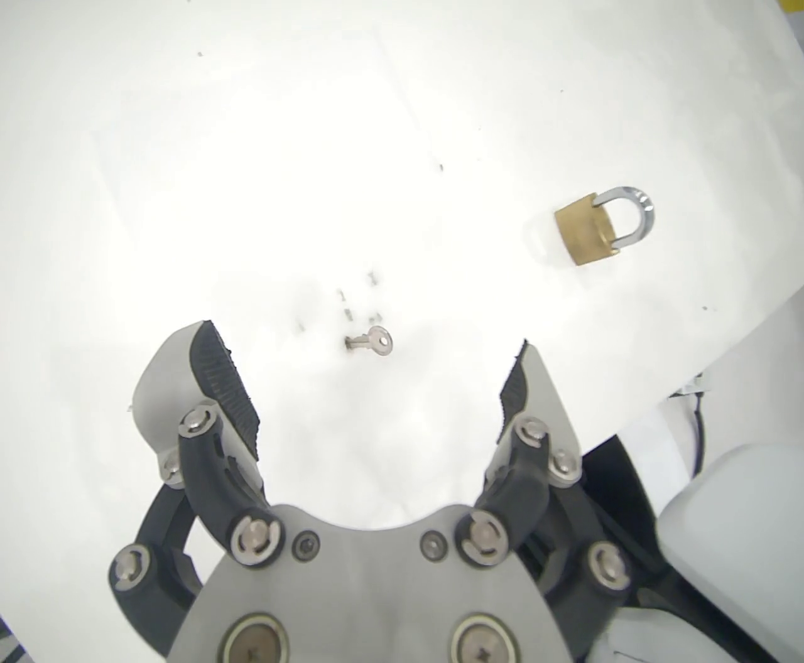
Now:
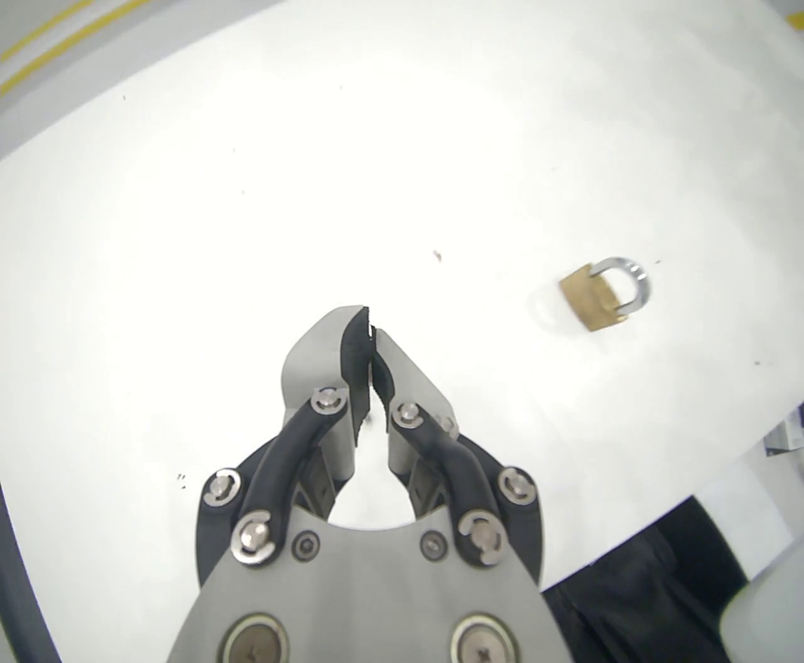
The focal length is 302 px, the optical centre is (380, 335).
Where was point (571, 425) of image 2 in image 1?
[550, 354]
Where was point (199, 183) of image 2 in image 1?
[140, 38]
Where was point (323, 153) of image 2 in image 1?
[307, 19]
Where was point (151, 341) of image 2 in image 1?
[77, 242]
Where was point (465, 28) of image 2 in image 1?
out of view
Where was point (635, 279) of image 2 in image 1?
[643, 209]
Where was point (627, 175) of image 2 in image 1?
[625, 112]
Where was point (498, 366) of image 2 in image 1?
[490, 294]
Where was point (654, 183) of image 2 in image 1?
[648, 125]
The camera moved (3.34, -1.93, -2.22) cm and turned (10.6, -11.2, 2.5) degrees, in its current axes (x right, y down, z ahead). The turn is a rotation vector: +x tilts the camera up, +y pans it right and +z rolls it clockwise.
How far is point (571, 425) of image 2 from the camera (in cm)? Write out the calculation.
Match in image 1: (550, 354)
Lens distortion: small
Without the rotation = (550, 354) rotated by (-10.6, 11.2, -2.5) degrees = (648, 409)
Shift in x = 648 − 571 = 77 px
Pixels from centre = 648 − 380 = 268 px
Depth = (focal length × move right − pixels from centre × move ahead) / shift = (302 × 3.34 − 268 × (-2.22)) / 77 = (1008.68 − (-594.96)) / 77 = 1603.64 / 77 = 20.8 cm
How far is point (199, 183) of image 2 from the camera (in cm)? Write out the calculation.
Match in image 1: (140, 38)
Lens distortion: too large to triangulate
Depth by eye ≈ 26.6 cm
